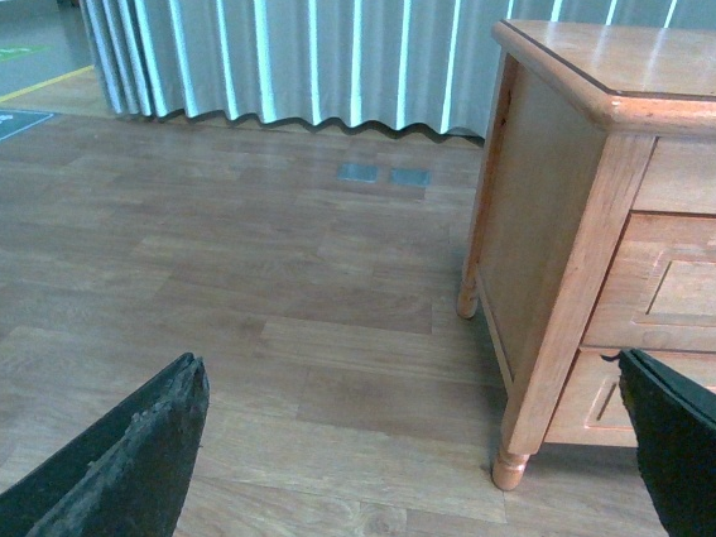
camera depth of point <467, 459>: 70 centimetres.
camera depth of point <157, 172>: 150 centimetres.
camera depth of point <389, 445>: 72 centimetres.
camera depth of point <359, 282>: 106 centimetres.
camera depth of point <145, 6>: 168 centimetres.
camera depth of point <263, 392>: 80 centimetres.
